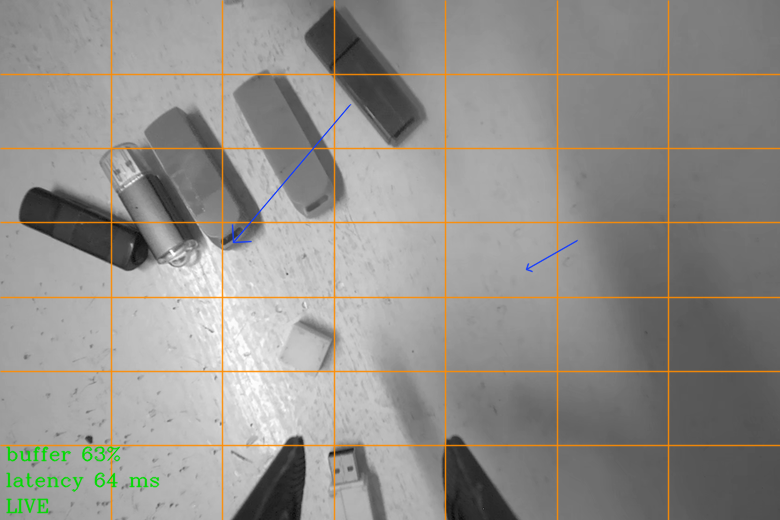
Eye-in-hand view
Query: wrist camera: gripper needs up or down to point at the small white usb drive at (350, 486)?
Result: Down
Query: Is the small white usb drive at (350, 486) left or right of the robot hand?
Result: Left
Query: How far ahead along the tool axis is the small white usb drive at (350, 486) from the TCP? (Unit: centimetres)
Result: 2.4 centimeters
